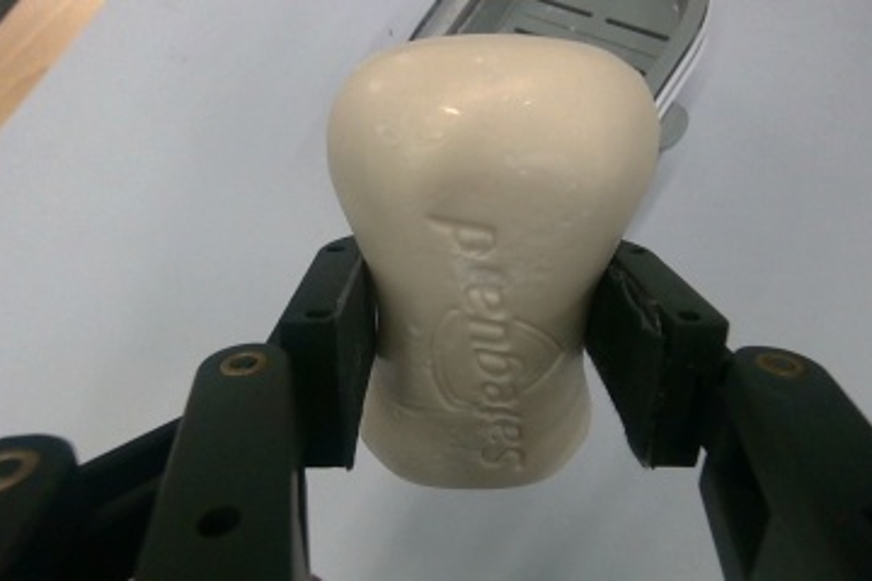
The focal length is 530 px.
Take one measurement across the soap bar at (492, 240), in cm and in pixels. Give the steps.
Real size ≈ 8.3 cm
Edges: (492, 35), (492, 487)
Size in pixels = 487 - 35 = 452 px
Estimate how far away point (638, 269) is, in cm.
9.4
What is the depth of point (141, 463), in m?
0.069
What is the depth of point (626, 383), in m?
0.090
